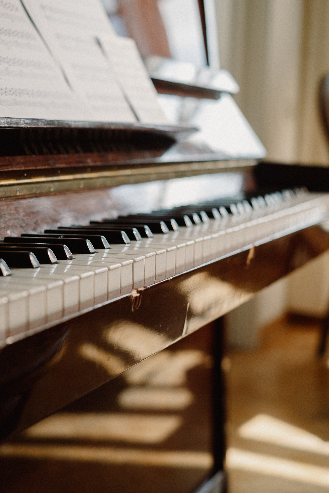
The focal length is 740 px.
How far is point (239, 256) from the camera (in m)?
0.699
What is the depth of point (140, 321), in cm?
54.2
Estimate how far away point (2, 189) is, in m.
0.605
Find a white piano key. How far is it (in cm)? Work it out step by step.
Position in the image: (51, 276)
Edge pixels: (12, 269), (78, 299)
Apparent size = sqrt((78 - 12)^2 + (299 - 269)^2) = 72 px
Real size ≈ 4.7 cm
Distance = focal length * real size / apparent size = 740 * 4.7 / 72 = 48.3 cm
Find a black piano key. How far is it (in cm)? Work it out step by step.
Position in the image: (50, 240)
Edge pixels: (6, 237), (93, 247)
Apparent size = sqrt((93 - 6)^2 + (247 - 237)^2) = 88 px
Real size ≈ 6.7 cm
Distance = focal length * real size / apparent size = 740 * 6.7 / 88 = 56.3 cm
